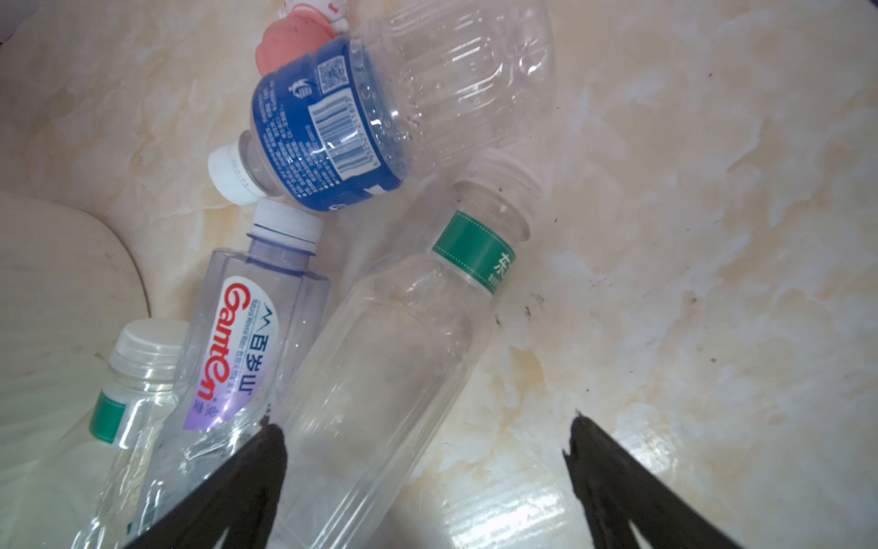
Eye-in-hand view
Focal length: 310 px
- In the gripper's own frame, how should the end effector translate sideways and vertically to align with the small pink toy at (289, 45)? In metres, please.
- left: 0.078 metres; up: 0.112 metres
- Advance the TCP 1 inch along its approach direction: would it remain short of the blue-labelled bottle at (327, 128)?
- yes
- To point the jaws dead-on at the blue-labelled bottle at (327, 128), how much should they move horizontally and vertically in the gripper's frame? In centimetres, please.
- left: 4.3 centimetres; up: 7.8 centimetres
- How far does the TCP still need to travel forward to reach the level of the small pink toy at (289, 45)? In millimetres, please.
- 138 millimetres
